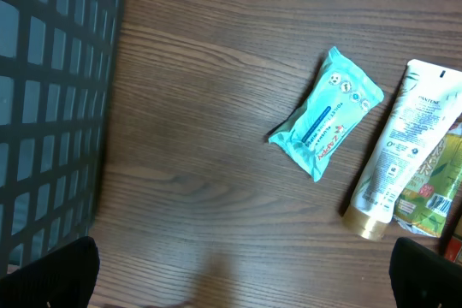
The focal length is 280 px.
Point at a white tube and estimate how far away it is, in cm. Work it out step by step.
Location: (439, 89)
Endpoints: (344, 224), (449, 69)
Apparent size = sqrt((449 - 344)**2 + (224 - 69)**2) = 187 px
Real size ~ 21.2 cm
Distance from the camera = focal length * real size / apparent size = 280 * 21.2 / 187 = 31.7 cm
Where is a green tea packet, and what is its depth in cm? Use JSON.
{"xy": [423, 201], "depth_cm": 30.4}
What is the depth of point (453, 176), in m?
0.293
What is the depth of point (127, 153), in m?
0.345
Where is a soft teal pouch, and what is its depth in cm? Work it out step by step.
Location: (346, 94)
Endpoints: (291, 156), (360, 69)
Apparent size = sqrt((360 - 291)**2 + (156 - 69)**2) = 111 px
Real size ~ 12.3 cm
Distance from the camera = focal length * real size / apparent size = 280 * 12.3 / 111 = 31.0 cm
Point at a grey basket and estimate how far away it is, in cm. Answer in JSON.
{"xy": [42, 46], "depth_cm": 17.4}
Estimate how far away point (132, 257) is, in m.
0.366
